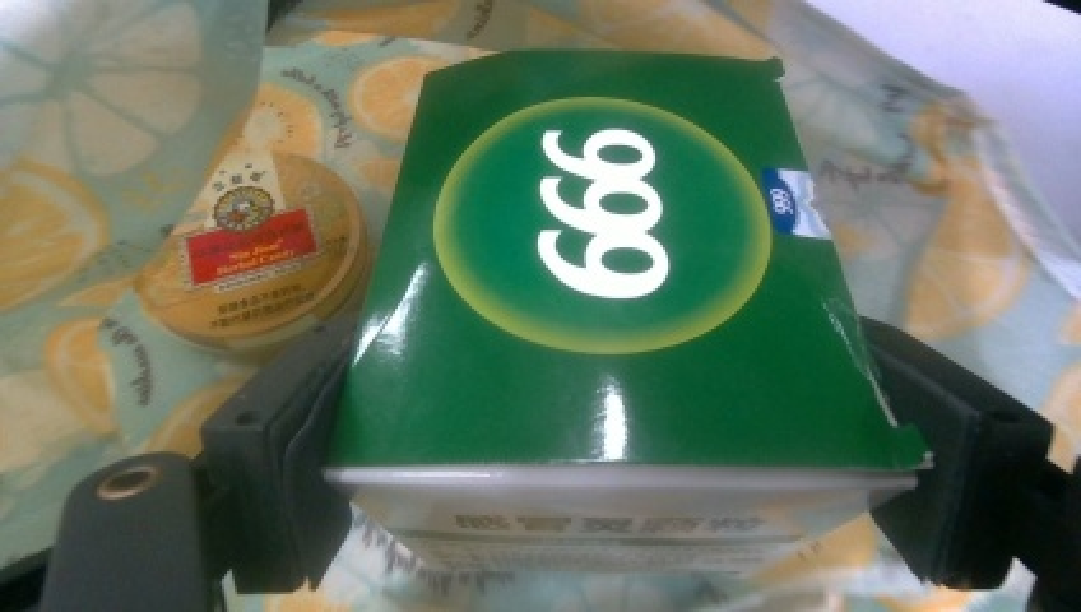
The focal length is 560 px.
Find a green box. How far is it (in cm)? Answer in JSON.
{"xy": [613, 414], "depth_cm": 6.5}
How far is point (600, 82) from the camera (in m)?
0.094
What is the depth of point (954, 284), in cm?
20.9
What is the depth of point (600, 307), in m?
0.072
